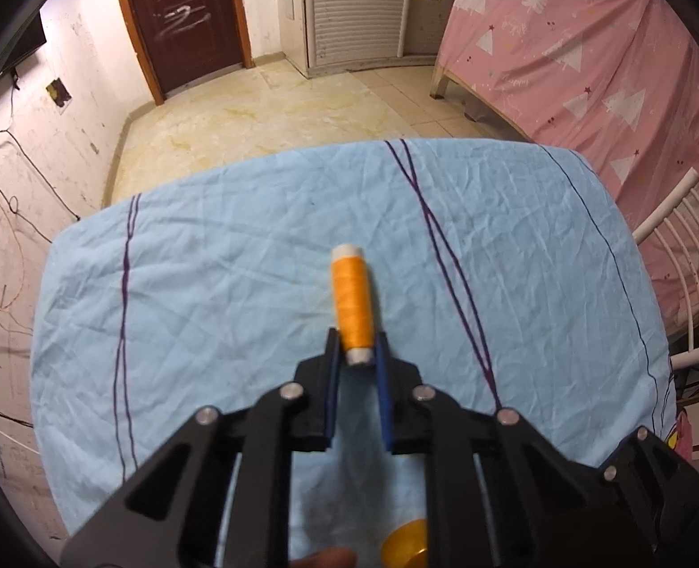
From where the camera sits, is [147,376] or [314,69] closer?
[147,376]

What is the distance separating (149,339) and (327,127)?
1.469m

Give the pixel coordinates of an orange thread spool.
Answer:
(352, 302)

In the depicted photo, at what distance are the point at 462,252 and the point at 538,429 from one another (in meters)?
0.115

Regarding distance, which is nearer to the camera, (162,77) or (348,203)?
(348,203)

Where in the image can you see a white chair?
(678, 244)

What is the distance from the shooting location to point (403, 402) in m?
0.078

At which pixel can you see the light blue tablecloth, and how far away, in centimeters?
(218,271), 14.1 centimeters

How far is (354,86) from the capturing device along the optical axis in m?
1.498

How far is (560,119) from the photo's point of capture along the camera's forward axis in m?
0.806

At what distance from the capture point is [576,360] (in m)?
0.125

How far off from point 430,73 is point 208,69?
1.830 m

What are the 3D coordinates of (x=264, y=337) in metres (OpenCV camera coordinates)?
(-0.042, 0.027, 0.129)

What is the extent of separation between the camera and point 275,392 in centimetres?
7.8

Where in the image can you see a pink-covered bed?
(598, 70)

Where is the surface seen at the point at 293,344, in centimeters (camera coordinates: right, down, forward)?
(-2.7, 2.9, 12.9)

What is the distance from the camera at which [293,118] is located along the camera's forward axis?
134.0 cm

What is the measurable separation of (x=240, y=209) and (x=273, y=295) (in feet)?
0.206

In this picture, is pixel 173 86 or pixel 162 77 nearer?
pixel 162 77

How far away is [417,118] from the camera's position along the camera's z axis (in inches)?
53.83

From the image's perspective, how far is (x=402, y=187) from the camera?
0.549 ft
